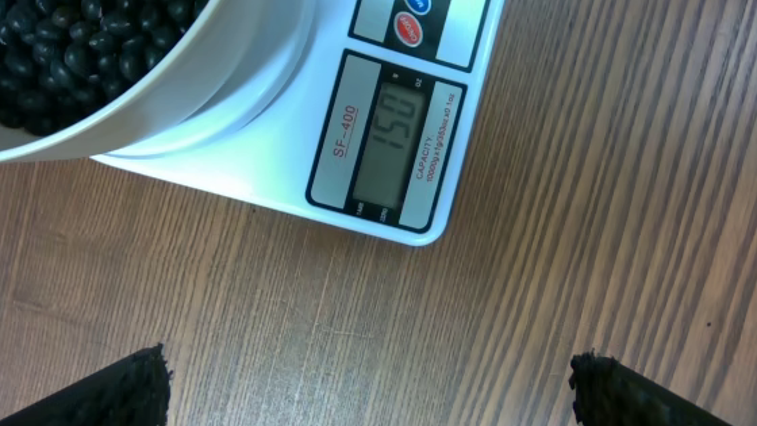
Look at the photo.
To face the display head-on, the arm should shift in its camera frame up.
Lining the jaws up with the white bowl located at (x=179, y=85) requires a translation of 5.3 cm left and 5.3 cm up.
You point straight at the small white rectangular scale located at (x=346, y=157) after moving 1.5 cm left and 1.4 cm up.
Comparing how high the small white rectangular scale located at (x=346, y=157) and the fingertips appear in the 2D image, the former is higher.
